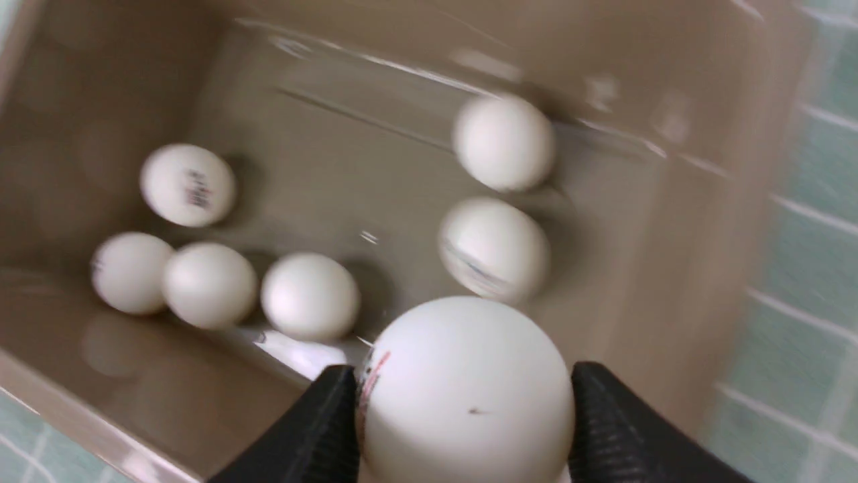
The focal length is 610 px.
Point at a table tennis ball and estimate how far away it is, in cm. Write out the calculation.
Position in the image: (466, 388)
Endpoints: (358, 389), (571, 389)
Span in the image = 571 - 358 = 213 px
True span ≈ 3.7 cm
Depth = focal length * true span / span in the image = 610 * 3.7 / 213 = 10.6 cm
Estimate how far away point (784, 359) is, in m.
0.25
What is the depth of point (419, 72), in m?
0.31
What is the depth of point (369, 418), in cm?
10.3
